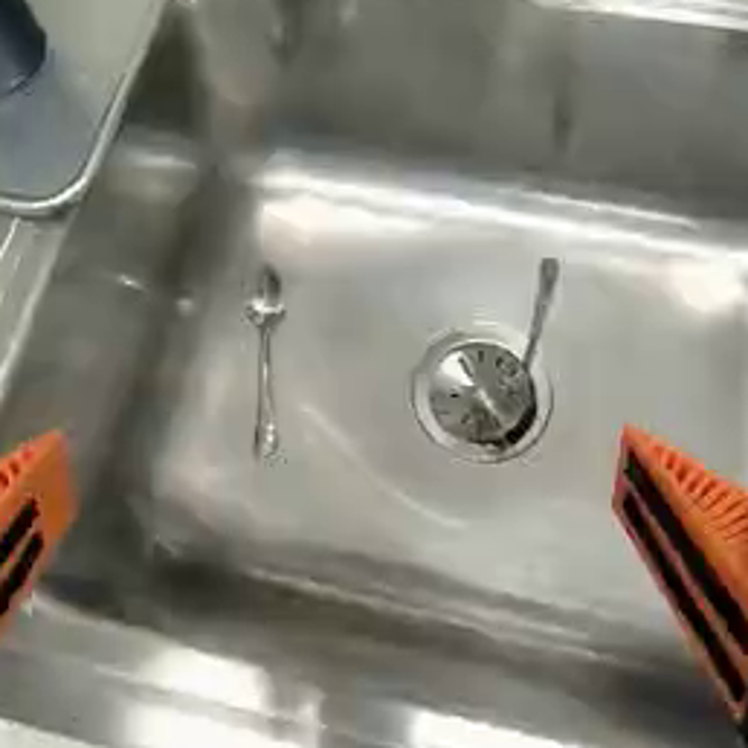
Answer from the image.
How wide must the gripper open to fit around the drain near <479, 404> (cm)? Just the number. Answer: 10.8
